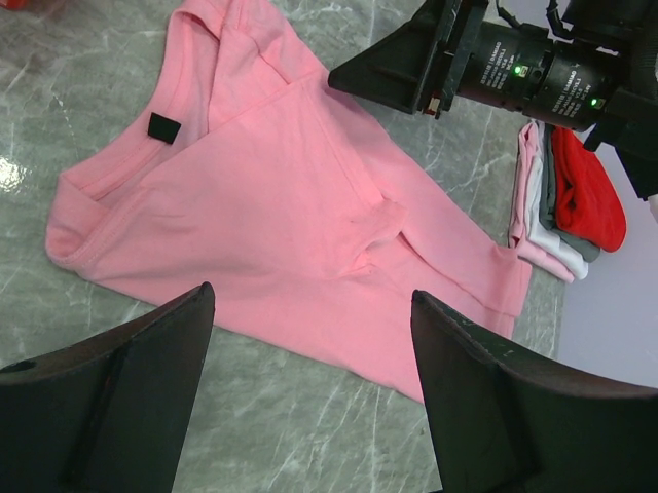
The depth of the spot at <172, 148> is 0.270 m.
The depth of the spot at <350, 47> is 0.389 m.
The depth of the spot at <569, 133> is 0.609 m.
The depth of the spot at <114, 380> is 0.081 m.
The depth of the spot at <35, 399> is 0.060 m.
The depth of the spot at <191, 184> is 0.273 m.
